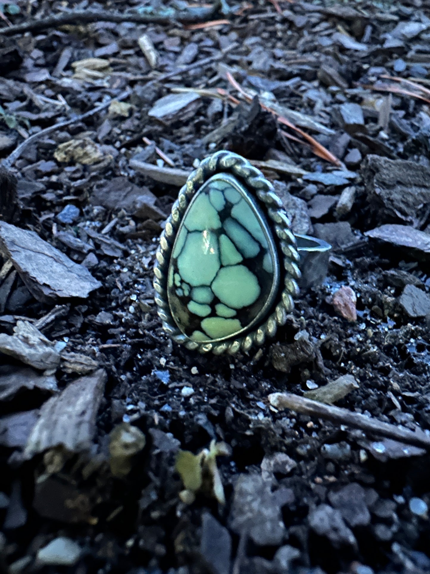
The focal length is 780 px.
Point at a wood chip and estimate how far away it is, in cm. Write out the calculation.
Pixel: (69, 417)
Opposite edges: (29, 458), (105, 372)
Span in pixels = √((105 - 29)² + (458 - 372)²) = 115 px
Actual span ≈ 1.3 cm
Depth = focal length × actual span / span in pixels = 780 × 1.3 / 115 = 8.8 cm
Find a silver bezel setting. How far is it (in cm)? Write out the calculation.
Pixel: (277, 230)
Opposite edges: (226, 352), (233, 154)
Span in pixels = √((233 - 226)² + (352 - 154)²) = 198 px
Actual span ≈ 2.5 cm
Depth = focal length × actual span / span in pixels = 780 × 2.5 / 198 = 9.8 cm
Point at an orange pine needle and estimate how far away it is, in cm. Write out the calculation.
Pixel: (290, 125)
Opposite edges: (226, 75), (340, 165)
Span in pixels = √((340 - 226)² + (165 - 75)²) = 145 px
Actual span ≈ 2.7 cm
Depth = focal length × actual span / span in pixels = 780 × 2.7 / 145 = 14.5 cm
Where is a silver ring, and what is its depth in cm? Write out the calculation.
Pixel: (227, 259)
Opposite edges: (217, 354), (236, 154)
Span in pixels = √((236 - 217)² + (354 - 154)²) = 201 px
Actual span ≈ 2.5 cm
Depth = focal length × actual span / span in pixels = 780 × 2.5 / 201 = 9.7 cm
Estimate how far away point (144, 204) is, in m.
0.128
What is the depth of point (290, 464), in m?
0.090
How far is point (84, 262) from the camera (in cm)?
11.8
